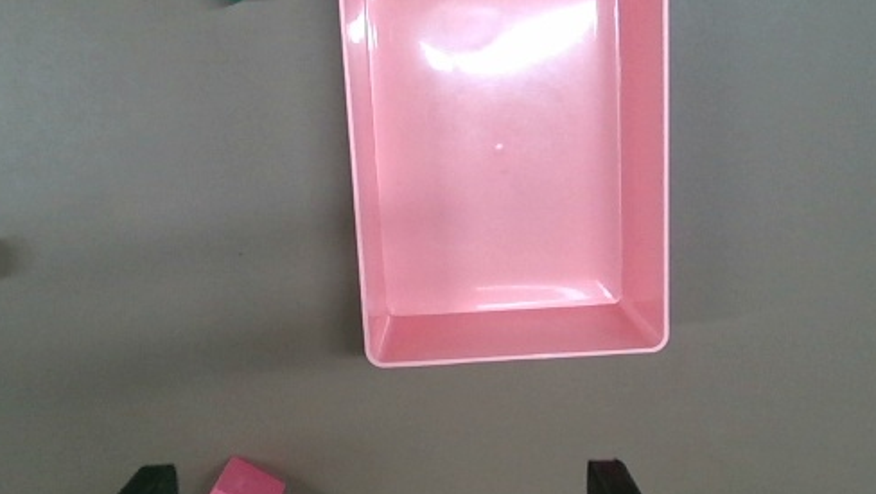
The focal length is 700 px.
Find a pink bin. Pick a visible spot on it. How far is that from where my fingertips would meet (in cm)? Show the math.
Where the fingertips would meet: pixel (383, 471), depth ≈ 16.4 cm
Pink bin: pixel (507, 61), depth ≈ 60.9 cm
Ahead = object depth − fingertip depth = 60.9 − 16.4 = 44.5 cm
Right of the fingertips ≈ 7.9 cm
Down from the fingertips ≈ -19.7 cm
Total distance = √(ahead² + right² + down²) = √(44.5² + 7.9² + (-19.7)²) = 49.3 cm
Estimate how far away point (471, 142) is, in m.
0.622
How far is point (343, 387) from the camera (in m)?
0.665
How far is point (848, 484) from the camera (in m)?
0.679
